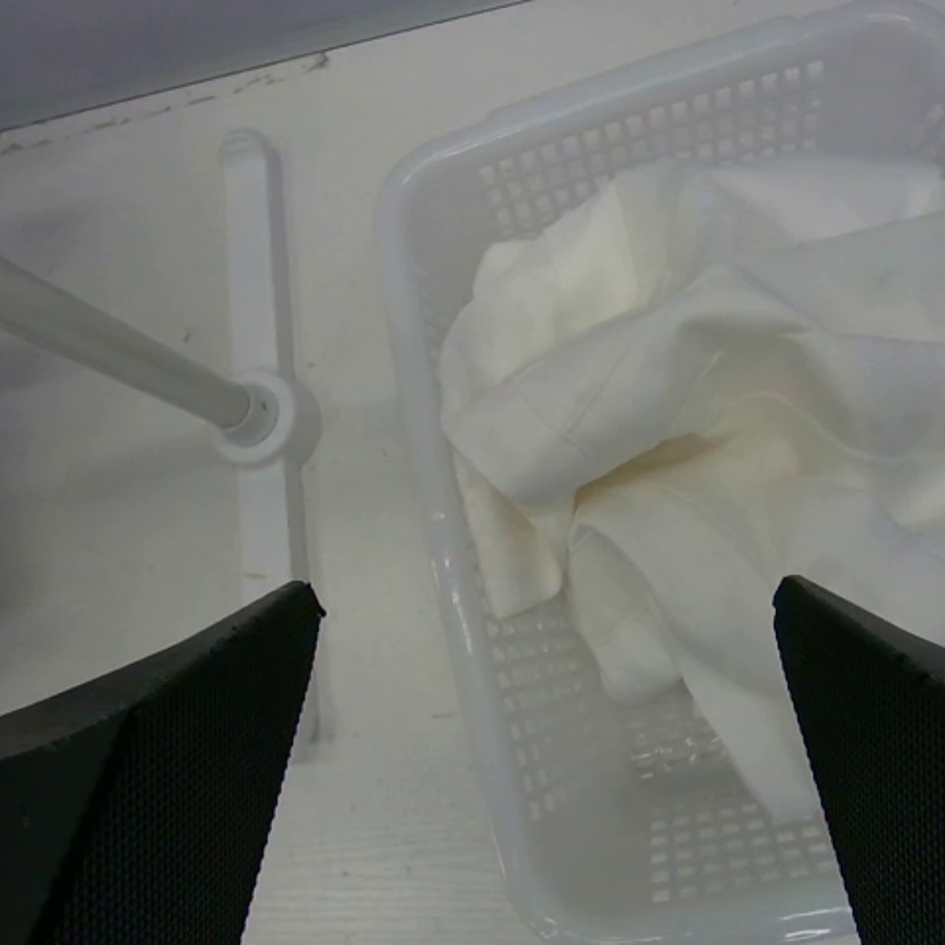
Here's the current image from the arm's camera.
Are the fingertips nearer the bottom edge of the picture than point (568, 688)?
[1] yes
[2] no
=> [2] no
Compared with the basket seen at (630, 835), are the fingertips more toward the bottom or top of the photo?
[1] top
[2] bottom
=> [1] top
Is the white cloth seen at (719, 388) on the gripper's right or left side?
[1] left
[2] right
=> [2] right
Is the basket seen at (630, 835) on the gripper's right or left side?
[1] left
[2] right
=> [2] right
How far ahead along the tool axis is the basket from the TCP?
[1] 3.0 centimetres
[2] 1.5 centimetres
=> [2] 1.5 centimetres
